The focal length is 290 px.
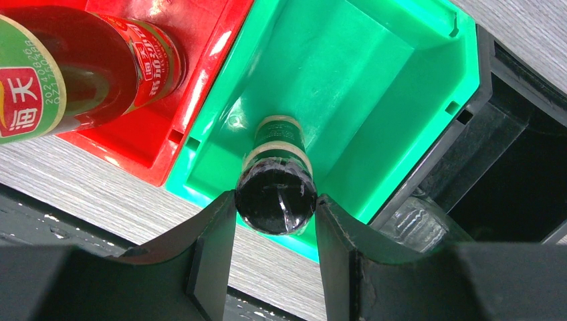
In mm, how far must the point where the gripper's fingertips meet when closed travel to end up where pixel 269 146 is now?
29

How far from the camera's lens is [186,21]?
205 mm

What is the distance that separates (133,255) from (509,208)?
0.263 m

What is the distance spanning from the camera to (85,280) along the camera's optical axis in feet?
0.128

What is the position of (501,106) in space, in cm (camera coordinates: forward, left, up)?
(22.8, -17.7, 4.6)

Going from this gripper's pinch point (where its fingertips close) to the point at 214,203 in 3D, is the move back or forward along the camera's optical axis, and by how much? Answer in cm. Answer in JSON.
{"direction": "back", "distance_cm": 2.5}

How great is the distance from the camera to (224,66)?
146 mm

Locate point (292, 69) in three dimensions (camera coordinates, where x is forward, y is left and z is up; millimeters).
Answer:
(220, -10, 72)

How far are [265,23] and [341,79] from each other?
100mm

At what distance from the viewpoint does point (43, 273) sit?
0.032 meters

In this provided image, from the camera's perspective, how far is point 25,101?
8.6cm

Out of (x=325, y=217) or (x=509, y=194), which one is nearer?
(x=325, y=217)

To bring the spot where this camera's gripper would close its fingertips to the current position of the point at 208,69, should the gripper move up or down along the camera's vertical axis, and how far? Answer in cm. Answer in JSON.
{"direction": "up", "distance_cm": 6.6}

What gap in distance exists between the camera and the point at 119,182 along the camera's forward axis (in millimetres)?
256

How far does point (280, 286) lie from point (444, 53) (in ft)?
0.840

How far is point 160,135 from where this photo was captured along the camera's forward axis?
199mm

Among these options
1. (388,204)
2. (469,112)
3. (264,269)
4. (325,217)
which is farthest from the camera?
(264,269)

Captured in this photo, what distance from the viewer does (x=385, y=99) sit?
0.721ft

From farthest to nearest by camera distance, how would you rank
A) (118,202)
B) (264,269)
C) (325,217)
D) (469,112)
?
1. (264,269)
2. (118,202)
3. (469,112)
4. (325,217)

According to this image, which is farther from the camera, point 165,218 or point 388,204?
point 165,218

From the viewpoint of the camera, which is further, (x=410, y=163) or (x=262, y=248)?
(x=262, y=248)

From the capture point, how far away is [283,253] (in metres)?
0.288

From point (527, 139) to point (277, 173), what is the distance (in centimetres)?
22.9

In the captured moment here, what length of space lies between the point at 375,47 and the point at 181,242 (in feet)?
0.650

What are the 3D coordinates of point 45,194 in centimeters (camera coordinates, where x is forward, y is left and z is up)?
(25.9, 21.3, -2.8)

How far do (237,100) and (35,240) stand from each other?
247 mm

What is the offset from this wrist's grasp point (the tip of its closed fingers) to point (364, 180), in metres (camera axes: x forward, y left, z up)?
(0.040, -0.059, 0.007)
